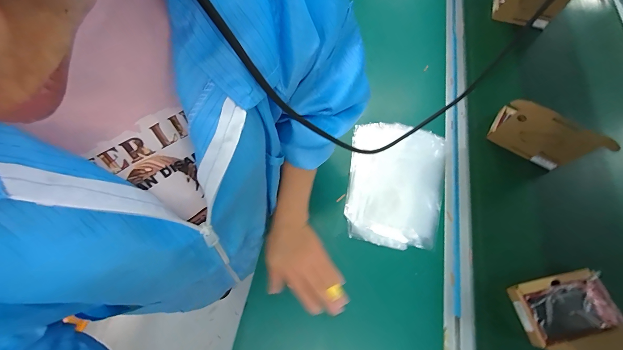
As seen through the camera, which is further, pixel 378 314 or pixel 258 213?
pixel 378 314

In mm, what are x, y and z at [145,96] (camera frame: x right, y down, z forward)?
(-102, -48, 169)

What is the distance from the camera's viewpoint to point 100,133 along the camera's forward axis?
0.161 m

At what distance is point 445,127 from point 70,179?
1.960 ft

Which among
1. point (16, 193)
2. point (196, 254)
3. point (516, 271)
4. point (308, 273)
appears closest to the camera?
point (16, 193)

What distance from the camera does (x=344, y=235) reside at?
47.0 cm

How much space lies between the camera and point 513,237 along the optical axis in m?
0.514

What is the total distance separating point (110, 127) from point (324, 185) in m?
0.371

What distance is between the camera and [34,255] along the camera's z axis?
15.9 centimetres

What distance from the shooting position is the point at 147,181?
18.4 centimetres

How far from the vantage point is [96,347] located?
0.288 metres

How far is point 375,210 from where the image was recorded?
0.480 metres

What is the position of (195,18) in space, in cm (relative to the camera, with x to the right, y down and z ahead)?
(-6.5, -8.8, 15.4)

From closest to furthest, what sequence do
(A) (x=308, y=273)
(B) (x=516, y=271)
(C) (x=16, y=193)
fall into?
(C) (x=16, y=193) → (A) (x=308, y=273) → (B) (x=516, y=271)

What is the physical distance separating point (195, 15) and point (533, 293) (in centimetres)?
55.4

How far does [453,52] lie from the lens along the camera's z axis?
2.165ft

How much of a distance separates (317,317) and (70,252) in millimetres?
360

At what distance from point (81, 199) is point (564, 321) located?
59.3 cm

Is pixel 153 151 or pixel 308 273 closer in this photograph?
pixel 153 151

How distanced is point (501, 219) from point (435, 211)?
0.507ft

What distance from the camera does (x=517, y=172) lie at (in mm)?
543

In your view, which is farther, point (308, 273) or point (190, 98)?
point (308, 273)

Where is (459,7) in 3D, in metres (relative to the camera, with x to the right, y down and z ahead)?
(0.392, -0.443, 0.729)
